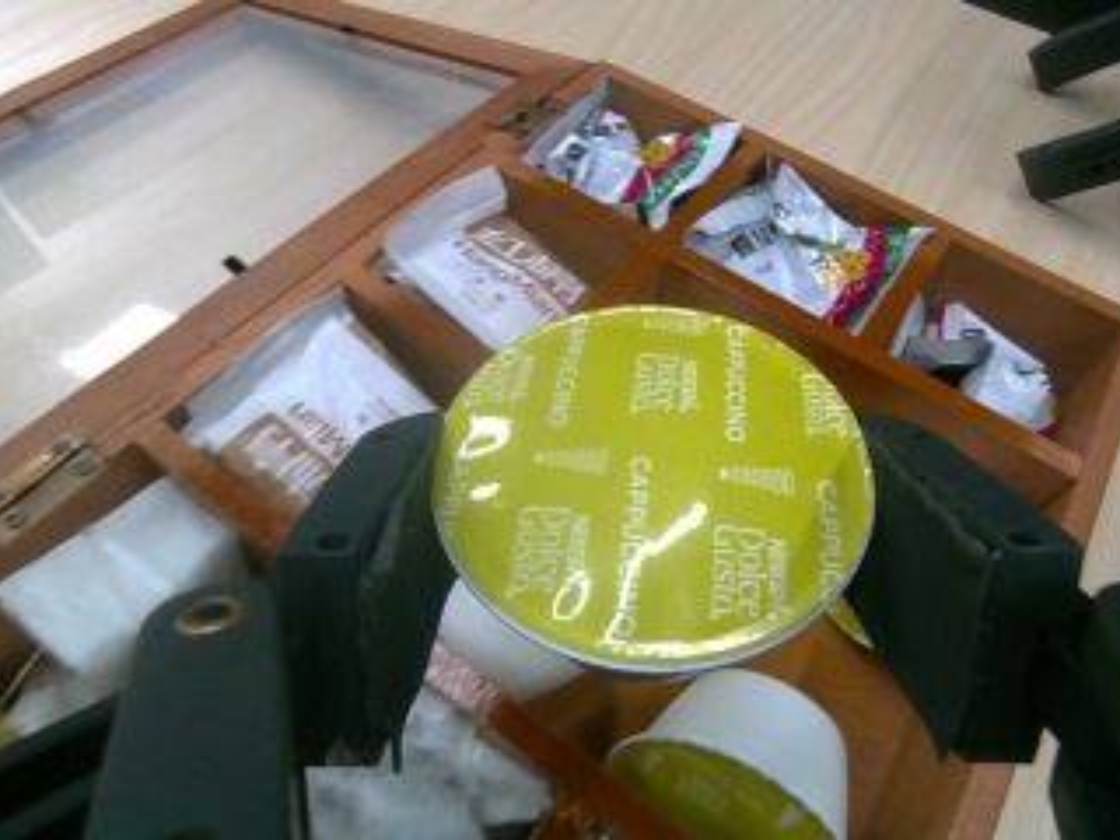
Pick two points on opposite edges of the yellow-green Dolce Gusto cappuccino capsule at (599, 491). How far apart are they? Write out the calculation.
True size ≈ 5.2 cm
Edges: (435, 491), (873, 491)
Apparent size = 873 - 435 = 438 px
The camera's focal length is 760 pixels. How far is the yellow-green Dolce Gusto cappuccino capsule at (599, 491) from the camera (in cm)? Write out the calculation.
Depth = focal length × true size / apparent size = 760 × 5.2 / 438 = 9.0 cm
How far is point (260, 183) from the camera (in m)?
0.288
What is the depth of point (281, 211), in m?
0.280
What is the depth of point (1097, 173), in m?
0.303
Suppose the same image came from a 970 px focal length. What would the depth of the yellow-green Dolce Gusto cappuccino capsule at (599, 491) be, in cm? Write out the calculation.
Depth = focal length × true size / apparent size = 970 × 5.2 / 438 = 11.5 cm
